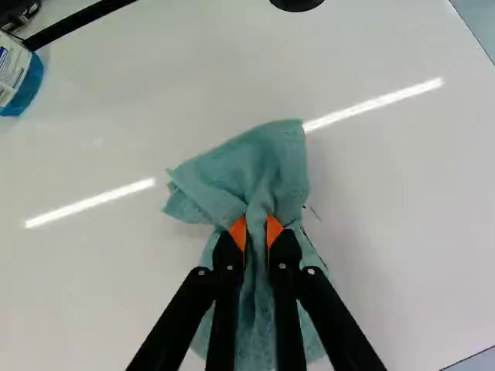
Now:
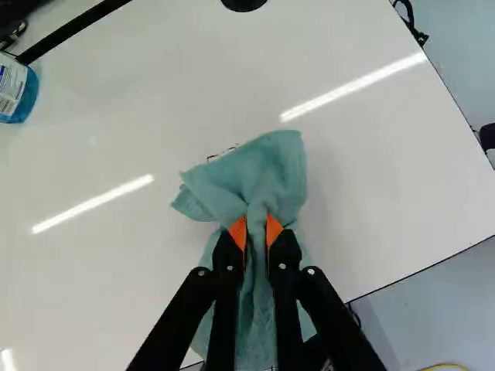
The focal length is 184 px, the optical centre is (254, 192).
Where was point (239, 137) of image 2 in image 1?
hidden
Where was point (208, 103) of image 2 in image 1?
[245, 112]
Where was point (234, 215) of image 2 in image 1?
moved
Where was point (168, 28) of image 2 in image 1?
[203, 23]
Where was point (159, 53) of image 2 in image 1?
[190, 50]
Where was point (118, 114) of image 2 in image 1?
[133, 116]
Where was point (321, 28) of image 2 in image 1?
[386, 38]
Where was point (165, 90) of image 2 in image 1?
[194, 92]
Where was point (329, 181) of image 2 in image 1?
[395, 222]
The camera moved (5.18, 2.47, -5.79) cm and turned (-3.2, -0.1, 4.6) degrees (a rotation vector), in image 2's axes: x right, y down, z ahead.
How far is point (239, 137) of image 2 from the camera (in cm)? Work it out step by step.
Match in image 1: hidden, so can't triangulate
Estimated depth ~ 27.8 cm
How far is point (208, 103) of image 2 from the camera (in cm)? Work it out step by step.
Match in image 1: (245, 112)
Lens distortion: small
With the camera's turn undone = (245, 112) rotated by (3.2, 0.1, -4.6) degrees = (238, 100)
Disparity in x = 238 - 208 = 30 px
Pixels from centre = 238 - 254 = -16 px
Depth = (focal length * move right - pixels from centre * move ahead) / disparity = (184 * 5.18 - (-16) * (-5.79)) / 30 = (953.12 - 92.64) / 30 = 860.48 / 30 = 28.7 cm
